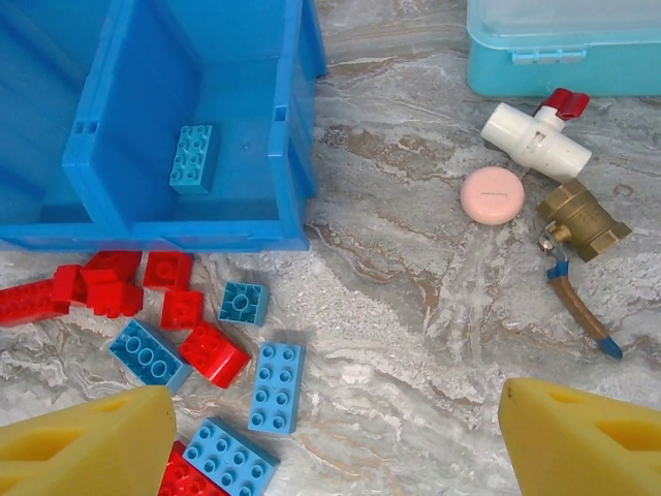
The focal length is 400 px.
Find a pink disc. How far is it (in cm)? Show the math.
Location: (493, 194)
Edges: (460, 195), (525, 195)
Span in pixels = 525 - 460 = 65 px
Physical span ≈ 4.9 cm
Distance from the camera = focal length * physical span / span in pixels = 400 * 4.9 / 65 = 30.2 cm
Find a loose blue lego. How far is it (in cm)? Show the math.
Location: (277, 386)
Edges: (271, 432), (282, 343)
Span in pixels = sqrt((282 - 271)^2 + (432 - 343)^2) = 90 px
Physical span ≈ 6.4 cm
Distance from the camera = focal length * physical span / span in pixels = 400 * 6.4 / 90 = 28.4 cm
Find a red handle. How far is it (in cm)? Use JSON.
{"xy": [565, 102], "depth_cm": 30.5}
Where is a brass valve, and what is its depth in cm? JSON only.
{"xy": [580, 217], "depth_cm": 29.0}
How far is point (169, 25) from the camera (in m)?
0.373
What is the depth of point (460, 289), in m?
0.320
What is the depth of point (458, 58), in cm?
39.2
